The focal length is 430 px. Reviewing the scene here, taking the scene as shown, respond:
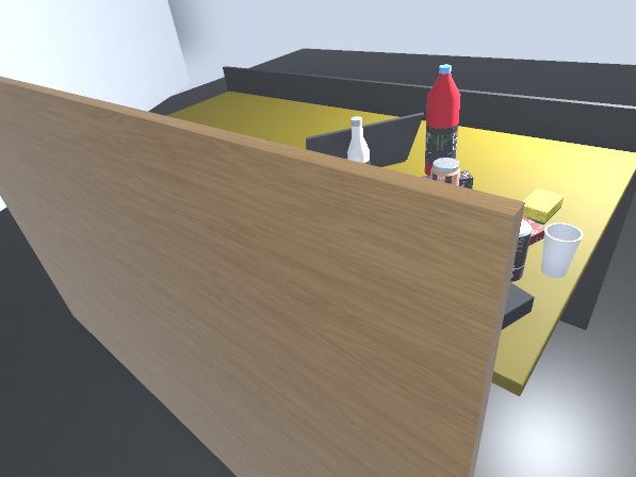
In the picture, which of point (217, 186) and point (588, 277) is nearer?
point (217, 186)

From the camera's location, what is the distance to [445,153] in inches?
48.44

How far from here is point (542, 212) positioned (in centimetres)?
101.7

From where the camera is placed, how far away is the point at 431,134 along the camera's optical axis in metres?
1.214

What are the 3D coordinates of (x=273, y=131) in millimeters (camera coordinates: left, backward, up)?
(187, -1757, 445)

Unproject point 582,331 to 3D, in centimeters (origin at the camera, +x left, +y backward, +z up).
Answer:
(-102.1, -167.2, -36.0)

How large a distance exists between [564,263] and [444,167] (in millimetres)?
360

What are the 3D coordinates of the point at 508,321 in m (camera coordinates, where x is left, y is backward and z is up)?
(-0.347, -0.784, -0.150)

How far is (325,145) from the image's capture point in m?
1.188

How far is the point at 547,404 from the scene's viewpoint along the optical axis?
1.446 m

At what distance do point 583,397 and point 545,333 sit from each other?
2.987ft

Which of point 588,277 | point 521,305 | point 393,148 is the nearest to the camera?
point 521,305

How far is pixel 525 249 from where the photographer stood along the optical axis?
33.05 inches

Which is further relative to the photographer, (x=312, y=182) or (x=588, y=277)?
(x=588, y=277)

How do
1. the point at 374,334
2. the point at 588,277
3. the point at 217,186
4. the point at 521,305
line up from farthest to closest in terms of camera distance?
the point at 588,277 → the point at 521,305 → the point at 217,186 → the point at 374,334

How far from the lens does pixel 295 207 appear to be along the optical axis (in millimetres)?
426

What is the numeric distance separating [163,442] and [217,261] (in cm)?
116.3

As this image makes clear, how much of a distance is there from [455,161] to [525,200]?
195mm

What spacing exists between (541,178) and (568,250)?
0.450 meters

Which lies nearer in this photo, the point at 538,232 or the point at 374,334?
the point at 374,334

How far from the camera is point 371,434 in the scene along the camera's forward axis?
0.574 m

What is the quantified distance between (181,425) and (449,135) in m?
1.326

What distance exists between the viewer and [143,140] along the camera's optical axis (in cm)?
57.5
